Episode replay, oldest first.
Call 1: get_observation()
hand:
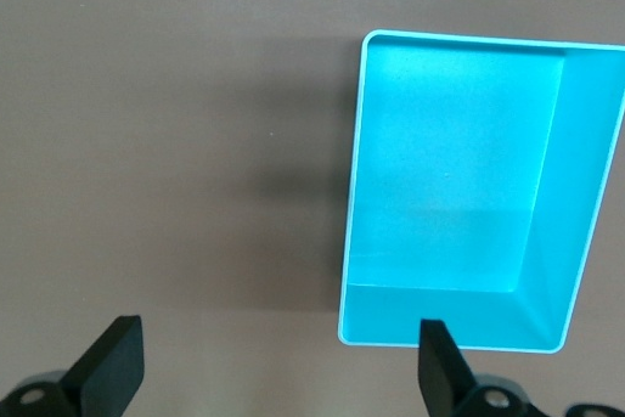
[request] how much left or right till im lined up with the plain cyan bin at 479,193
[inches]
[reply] Right by 8.1 inches.
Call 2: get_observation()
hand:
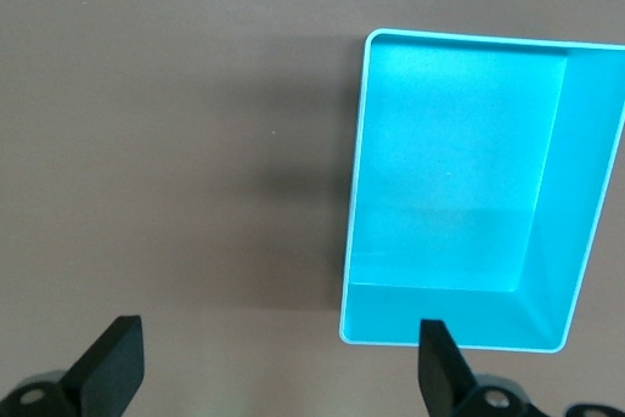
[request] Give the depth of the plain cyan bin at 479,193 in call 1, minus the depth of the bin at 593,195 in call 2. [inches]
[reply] 3.8 inches.
